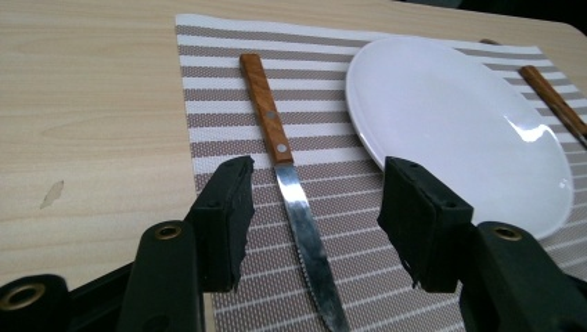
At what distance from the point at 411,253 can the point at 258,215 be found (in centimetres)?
10.4

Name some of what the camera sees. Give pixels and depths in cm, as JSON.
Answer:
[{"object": "wooden-handled knife", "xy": [285, 172], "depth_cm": 18.9}, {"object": "white plate", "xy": [449, 118], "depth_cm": 26.0}]

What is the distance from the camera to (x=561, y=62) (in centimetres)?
39.6

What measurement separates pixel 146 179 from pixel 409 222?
141 mm

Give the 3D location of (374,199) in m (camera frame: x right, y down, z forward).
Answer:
(0.054, 0.022, 0.200)

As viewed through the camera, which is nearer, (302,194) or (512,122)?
(302,194)

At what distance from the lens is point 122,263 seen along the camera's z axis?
0.466 feet

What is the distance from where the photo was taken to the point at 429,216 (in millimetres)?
75

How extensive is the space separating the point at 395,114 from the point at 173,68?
17.3cm

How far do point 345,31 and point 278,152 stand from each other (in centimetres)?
17.5

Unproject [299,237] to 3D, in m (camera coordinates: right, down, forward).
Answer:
(0.003, 0.040, 0.170)

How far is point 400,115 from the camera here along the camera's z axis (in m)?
0.245

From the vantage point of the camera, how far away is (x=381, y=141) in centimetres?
22.1

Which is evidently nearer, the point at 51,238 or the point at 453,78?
the point at 51,238

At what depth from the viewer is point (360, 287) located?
0.167 m

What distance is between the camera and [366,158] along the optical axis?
0.216 meters

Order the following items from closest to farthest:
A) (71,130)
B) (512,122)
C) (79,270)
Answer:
(79,270) → (71,130) → (512,122)

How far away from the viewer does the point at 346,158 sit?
21.2cm
